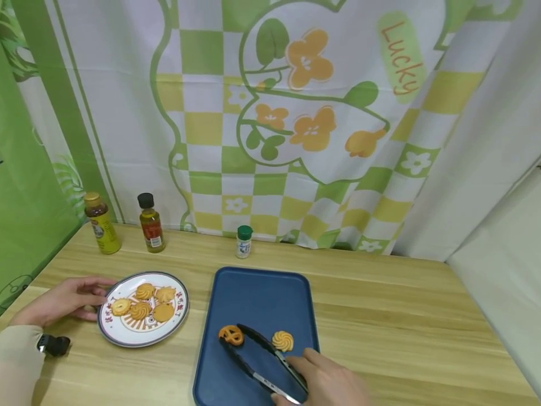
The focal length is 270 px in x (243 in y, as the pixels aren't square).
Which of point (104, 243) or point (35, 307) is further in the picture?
point (104, 243)

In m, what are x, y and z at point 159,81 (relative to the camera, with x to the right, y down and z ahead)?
(-0.195, -0.238, 0.458)

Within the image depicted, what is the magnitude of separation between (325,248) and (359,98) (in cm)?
44.1

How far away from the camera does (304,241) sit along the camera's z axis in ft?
2.474

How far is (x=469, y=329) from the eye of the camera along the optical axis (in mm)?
625

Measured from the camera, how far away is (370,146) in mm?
533

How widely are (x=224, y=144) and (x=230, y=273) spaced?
331mm

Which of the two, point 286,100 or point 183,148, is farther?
point 183,148

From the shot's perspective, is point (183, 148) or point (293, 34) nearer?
point (293, 34)

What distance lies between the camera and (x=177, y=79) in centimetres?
46.1

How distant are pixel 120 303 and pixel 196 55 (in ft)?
1.814

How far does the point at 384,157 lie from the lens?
0.566m

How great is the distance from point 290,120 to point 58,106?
0.474 metres

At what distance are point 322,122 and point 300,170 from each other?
119 millimetres

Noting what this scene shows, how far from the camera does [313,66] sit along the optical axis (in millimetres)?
443

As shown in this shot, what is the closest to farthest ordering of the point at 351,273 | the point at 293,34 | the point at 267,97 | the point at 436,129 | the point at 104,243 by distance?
the point at 293,34 < the point at 267,97 < the point at 436,129 < the point at 104,243 < the point at 351,273

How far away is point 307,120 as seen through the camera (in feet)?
1.698

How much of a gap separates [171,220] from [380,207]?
1.768ft

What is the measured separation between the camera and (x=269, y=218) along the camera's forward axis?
694 millimetres

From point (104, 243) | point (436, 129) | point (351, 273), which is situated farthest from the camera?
point (351, 273)

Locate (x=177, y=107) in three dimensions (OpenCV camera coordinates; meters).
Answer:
(-0.175, -0.197, 0.490)

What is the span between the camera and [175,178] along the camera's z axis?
23.95 inches

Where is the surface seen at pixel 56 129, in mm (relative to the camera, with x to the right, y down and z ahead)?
(-527, -201, 611)
